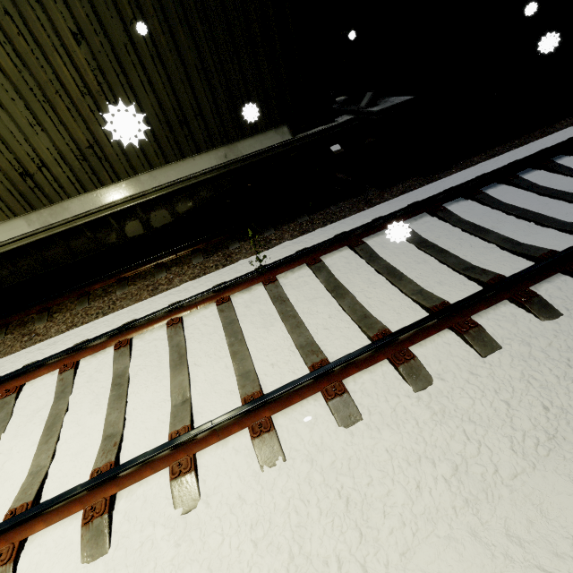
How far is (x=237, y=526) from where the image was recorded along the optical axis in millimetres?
2199

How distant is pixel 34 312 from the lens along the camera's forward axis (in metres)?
5.56

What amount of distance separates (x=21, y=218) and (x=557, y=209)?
27.1ft

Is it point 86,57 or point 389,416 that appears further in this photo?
point 86,57

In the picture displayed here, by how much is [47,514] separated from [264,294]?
312cm

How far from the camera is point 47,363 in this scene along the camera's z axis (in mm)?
3982

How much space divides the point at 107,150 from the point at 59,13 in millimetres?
1609

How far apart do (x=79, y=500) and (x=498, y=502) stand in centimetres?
335

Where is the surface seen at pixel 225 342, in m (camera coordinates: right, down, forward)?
(-0.80, 0.73, 3.74)

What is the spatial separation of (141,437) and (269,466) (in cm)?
145

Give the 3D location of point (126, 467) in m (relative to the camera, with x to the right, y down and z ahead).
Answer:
(-1.38, 1.57, 2.48)

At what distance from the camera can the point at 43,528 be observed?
243cm

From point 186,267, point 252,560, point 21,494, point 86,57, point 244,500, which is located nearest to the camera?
point 252,560

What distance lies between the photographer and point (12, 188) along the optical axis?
4.41 metres

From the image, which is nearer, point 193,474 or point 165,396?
point 193,474

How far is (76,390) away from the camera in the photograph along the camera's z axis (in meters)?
3.69

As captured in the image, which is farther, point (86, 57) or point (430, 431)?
point (86, 57)

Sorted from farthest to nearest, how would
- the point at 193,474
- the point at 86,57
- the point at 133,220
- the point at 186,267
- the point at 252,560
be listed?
the point at 186,267, the point at 133,220, the point at 86,57, the point at 193,474, the point at 252,560

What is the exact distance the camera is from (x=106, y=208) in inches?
188

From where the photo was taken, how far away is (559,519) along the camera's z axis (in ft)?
6.24

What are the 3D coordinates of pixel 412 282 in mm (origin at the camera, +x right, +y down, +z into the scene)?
(1628, -52, 3707)

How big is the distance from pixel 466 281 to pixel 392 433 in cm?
217

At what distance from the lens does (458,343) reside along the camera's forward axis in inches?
114
